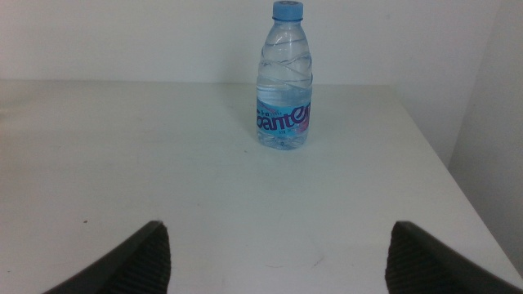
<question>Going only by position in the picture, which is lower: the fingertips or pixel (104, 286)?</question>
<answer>Pixel (104, 286) is lower in the picture.</answer>
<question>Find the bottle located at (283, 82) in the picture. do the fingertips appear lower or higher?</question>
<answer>The fingertips are lower in the picture.</answer>
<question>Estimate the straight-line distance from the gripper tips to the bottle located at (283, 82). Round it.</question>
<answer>The gap is 31 centimeters.</answer>
